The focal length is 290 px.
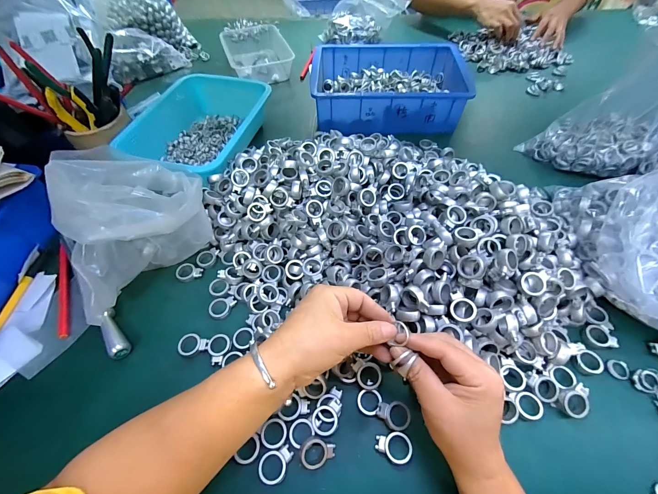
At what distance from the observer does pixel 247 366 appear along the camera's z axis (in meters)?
0.231

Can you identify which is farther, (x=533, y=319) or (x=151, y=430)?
(x=533, y=319)

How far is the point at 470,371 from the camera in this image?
23.1 cm

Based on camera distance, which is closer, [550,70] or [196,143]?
[196,143]

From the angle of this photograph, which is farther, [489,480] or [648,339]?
[648,339]

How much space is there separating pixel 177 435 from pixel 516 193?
1.471ft

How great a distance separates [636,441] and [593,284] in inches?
6.33

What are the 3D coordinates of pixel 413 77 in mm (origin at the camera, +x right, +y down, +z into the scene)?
(186, -374, 650)

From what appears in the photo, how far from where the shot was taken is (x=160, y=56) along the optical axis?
0.712 m

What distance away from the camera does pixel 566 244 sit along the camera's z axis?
0.373 m

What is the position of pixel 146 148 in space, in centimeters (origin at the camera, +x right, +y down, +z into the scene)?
(-32.1, -17.4, 51.7)

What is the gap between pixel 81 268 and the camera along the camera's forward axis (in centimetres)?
30.9

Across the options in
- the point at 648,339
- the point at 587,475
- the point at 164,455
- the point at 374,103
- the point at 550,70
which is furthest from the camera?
the point at 550,70

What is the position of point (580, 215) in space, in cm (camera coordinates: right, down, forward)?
(33.4, -4.2, 39.2)

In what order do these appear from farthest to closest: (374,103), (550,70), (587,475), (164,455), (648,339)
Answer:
(550,70) → (374,103) → (648,339) → (587,475) → (164,455)

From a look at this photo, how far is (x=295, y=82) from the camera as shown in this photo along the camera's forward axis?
0.705 meters

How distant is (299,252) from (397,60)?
522 millimetres

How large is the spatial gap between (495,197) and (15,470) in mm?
647

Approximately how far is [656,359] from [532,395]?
0.529 feet

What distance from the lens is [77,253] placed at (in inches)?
12.10

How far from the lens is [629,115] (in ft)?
1.567

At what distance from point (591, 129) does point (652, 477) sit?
50.8 cm

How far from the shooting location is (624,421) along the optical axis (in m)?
0.299
